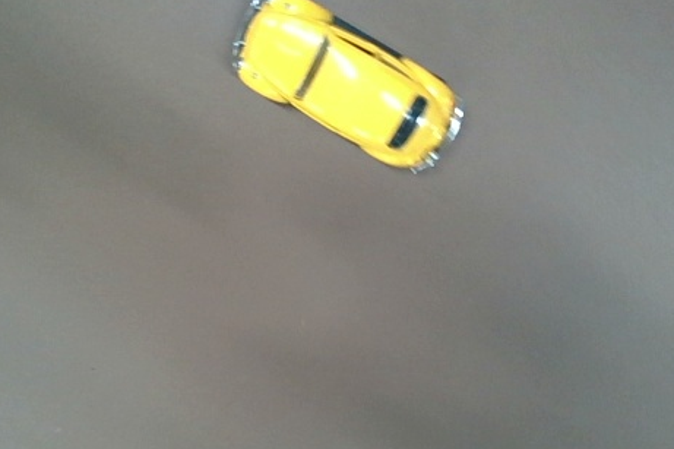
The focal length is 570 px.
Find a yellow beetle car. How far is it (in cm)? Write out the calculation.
Location: (306, 59)
Edge pixels: (323, 123), (371, 37)
Size in the image = √((371 − 323)² + (123 − 37)²) = 98 px
Physical size ≈ 4.5 cm
Distance = focal length × physical size / size in the image = 570 × 4.5 / 98 = 26.2 cm
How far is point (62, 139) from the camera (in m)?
0.309
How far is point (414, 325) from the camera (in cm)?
32.6
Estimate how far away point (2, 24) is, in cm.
28.8
